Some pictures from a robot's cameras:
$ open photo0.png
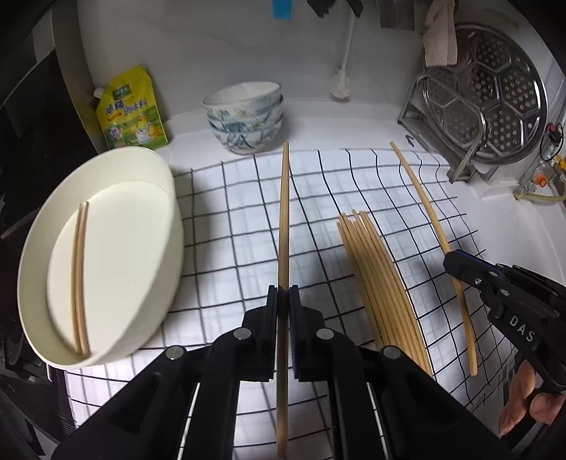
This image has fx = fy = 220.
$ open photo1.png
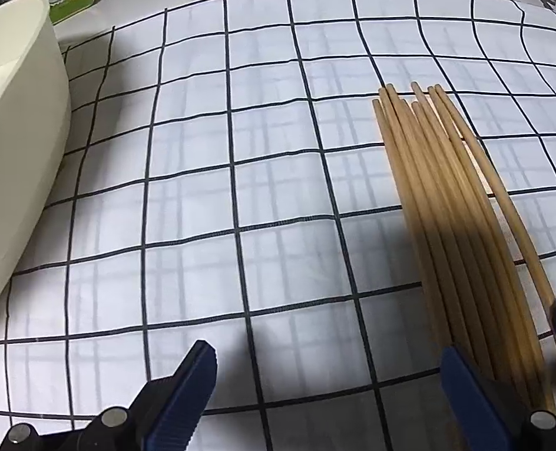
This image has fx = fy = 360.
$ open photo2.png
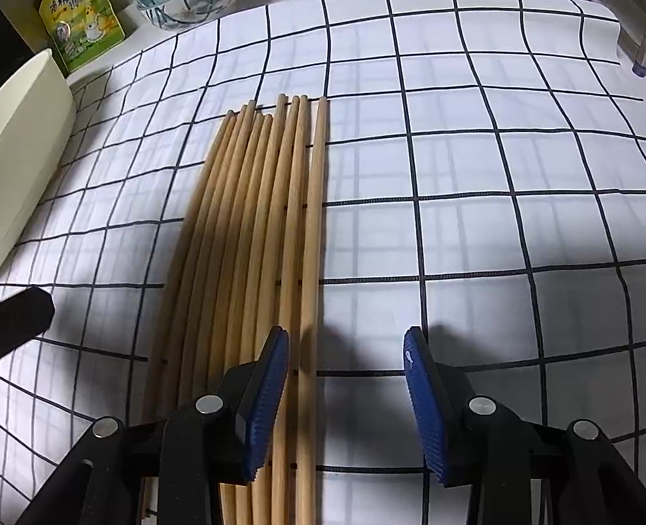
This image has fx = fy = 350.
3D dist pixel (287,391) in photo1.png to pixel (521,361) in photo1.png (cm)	10
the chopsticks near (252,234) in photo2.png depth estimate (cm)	17
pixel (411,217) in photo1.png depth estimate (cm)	16
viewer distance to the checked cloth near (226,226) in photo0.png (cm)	26
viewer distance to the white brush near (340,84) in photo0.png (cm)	34
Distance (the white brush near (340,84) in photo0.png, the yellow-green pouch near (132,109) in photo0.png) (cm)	40
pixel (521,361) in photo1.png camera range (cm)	12
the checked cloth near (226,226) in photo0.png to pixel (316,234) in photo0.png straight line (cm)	11
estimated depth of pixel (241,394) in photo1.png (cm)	13
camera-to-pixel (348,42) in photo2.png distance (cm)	21
